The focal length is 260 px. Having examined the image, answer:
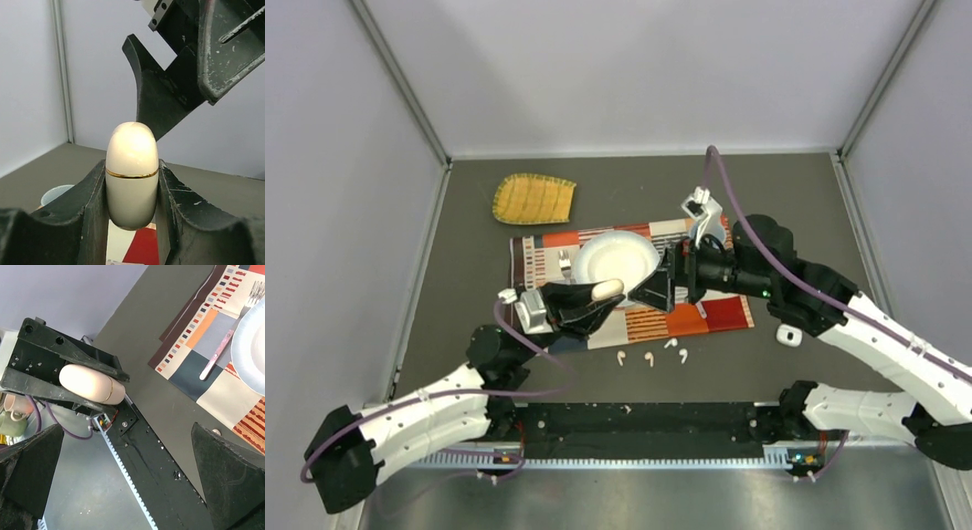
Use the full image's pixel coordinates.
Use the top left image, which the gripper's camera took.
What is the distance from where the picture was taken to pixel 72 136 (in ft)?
3.45

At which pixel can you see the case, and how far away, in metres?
[132, 168], 0.104 metres

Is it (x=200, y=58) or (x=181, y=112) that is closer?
(x=200, y=58)

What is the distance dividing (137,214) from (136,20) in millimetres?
780

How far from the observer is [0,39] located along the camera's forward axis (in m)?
0.73

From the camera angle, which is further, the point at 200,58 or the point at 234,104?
the point at 234,104

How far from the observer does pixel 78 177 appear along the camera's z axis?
749 millimetres

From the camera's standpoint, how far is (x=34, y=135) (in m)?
0.89

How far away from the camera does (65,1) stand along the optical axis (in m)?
0.88

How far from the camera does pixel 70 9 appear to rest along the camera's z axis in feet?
2.88

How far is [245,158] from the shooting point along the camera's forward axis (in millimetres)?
773

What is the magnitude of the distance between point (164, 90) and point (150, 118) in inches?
1.47

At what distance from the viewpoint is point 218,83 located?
0.445 ft

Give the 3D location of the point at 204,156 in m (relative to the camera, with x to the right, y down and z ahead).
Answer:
(0.231, 0.077, 0.826)

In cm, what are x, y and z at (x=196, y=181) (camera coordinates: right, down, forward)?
(18.0, 13.7, 71.6)

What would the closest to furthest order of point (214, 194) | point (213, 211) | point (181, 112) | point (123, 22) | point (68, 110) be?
point (213, 211), point (181, 112), point (214, 194), point (123, 22), point (68, 110)

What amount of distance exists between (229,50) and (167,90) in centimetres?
10.6

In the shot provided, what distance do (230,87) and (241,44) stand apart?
33mm
